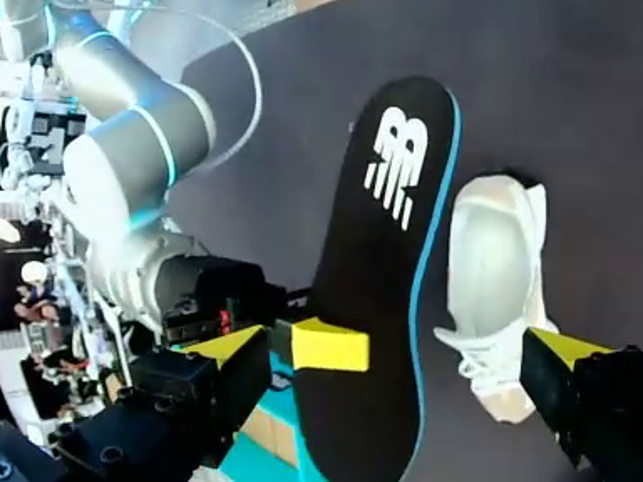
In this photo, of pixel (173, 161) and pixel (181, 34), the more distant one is pixel (181, 34).
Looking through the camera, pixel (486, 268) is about thirty-one centimetres away.
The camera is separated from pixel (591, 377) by five centimetres.
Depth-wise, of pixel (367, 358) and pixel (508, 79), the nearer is pixel (367, 358).
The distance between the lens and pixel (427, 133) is sixteen centimetres.
